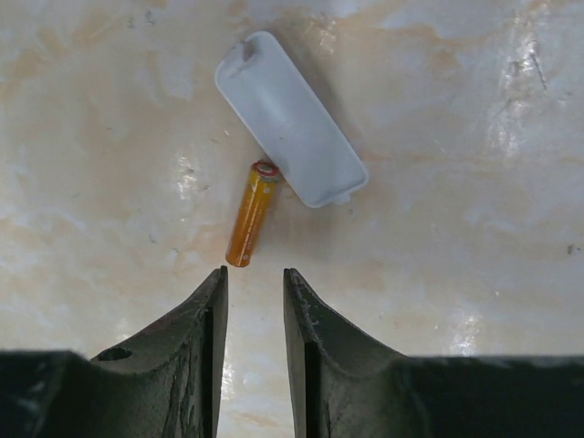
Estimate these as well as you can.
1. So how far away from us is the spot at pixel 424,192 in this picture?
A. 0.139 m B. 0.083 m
A
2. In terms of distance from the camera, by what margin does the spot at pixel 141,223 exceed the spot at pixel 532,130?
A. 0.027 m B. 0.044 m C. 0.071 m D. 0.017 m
B
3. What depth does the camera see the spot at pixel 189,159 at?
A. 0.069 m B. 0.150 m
B
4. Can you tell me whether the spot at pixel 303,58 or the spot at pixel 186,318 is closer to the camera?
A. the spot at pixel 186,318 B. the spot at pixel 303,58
A
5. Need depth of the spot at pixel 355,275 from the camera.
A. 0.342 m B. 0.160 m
B
